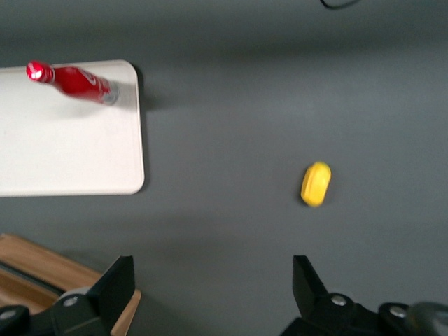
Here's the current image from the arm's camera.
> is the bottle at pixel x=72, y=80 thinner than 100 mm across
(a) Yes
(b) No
a
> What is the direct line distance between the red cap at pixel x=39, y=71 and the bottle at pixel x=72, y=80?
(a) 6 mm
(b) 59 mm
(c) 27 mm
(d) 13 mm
b
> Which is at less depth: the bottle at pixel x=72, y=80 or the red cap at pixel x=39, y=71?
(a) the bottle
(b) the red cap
b
